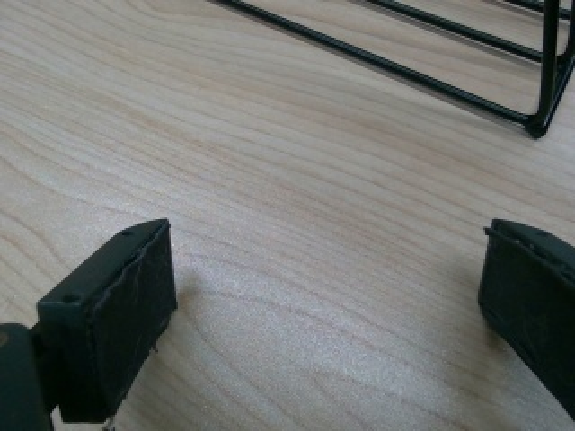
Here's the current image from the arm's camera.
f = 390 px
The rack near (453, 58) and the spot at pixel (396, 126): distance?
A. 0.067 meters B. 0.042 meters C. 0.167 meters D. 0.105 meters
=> B
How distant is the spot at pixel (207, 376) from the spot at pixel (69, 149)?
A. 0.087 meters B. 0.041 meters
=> A
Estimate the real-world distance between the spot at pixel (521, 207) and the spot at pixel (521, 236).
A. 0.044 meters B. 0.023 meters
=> A
